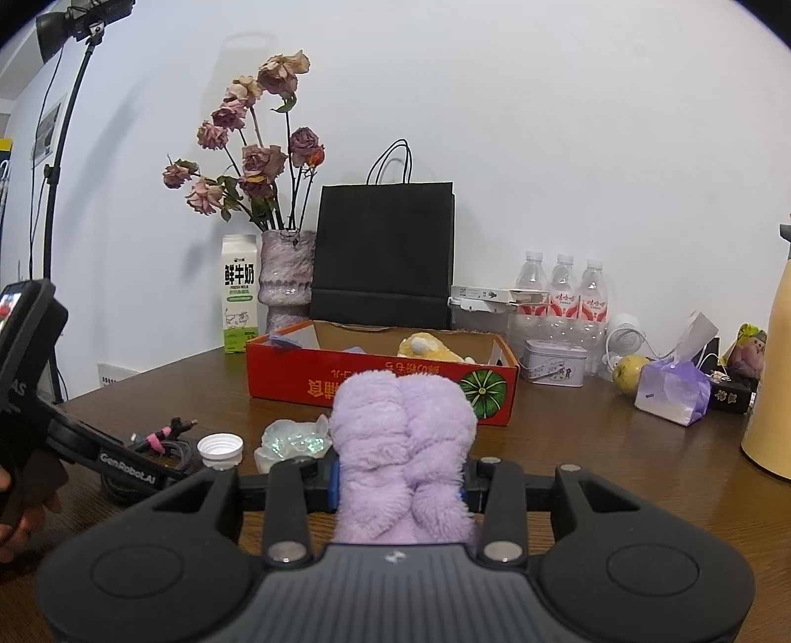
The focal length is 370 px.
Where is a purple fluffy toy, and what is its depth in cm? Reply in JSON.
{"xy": [400, 445], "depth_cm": 10.8}
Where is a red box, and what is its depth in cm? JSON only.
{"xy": [284, 373], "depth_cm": 43.7}
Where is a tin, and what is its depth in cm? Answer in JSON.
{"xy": [556, 368], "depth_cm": 58.1}
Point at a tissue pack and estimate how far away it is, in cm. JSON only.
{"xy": [670, 390], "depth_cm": 42.3}
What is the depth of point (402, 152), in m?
0.695
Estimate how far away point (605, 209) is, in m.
0.624
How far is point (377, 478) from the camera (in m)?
0.101
